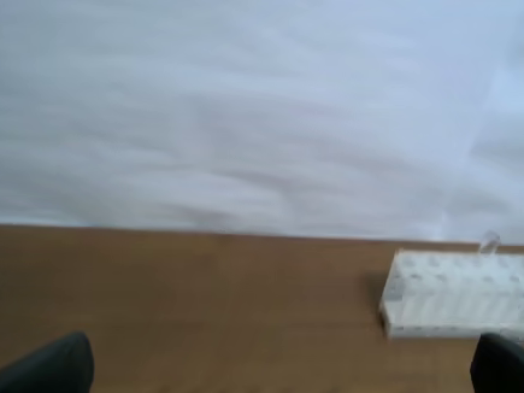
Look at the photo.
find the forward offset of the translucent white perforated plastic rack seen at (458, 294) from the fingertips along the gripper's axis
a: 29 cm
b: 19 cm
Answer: a
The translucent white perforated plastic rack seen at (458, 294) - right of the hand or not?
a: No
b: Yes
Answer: b
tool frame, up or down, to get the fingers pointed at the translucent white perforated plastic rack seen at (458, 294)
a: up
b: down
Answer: b
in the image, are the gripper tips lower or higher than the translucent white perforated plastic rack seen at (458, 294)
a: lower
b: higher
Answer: a
